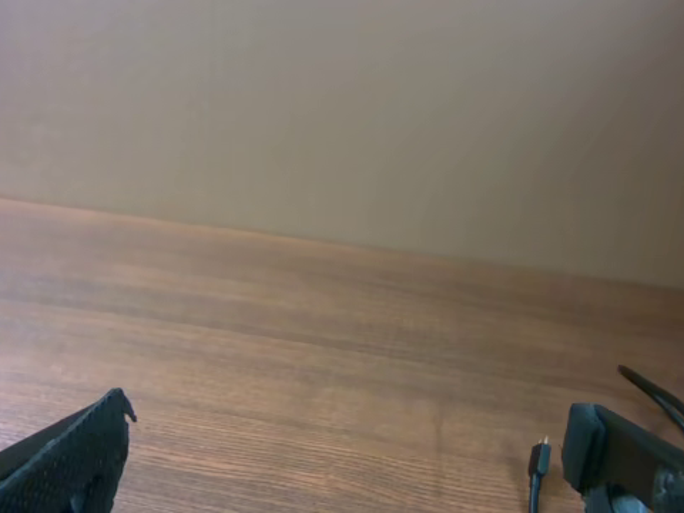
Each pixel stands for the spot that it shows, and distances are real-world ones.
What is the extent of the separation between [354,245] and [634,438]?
22.27 inches

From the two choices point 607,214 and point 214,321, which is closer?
point 214,321

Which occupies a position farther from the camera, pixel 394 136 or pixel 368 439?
pixel 394 136

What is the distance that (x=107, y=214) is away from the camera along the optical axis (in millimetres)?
642

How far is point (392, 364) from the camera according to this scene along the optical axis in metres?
0.41

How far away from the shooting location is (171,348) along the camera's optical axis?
0.40 metres

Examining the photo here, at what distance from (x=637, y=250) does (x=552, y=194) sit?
0.490 ft

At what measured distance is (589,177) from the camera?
58.0 centimetres

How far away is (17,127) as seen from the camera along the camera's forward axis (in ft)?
2.02

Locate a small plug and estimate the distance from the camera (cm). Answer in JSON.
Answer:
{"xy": [539, 459], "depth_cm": 30.8}

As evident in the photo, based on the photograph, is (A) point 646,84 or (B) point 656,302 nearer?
(A) point 646,84

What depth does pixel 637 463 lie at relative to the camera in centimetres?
7.3

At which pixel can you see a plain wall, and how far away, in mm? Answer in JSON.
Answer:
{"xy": [328, 99], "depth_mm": 567}

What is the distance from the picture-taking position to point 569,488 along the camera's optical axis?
0.31 metres

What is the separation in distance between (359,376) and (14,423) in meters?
0.25

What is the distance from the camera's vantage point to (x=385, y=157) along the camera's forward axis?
59.1 centimetres

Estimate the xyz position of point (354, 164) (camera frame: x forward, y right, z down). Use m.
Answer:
(0.599, 0.016, -0.119)

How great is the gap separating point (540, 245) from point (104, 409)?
0.62 metres

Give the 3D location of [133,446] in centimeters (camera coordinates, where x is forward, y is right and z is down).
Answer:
(30.7, -13.8, 12.6)
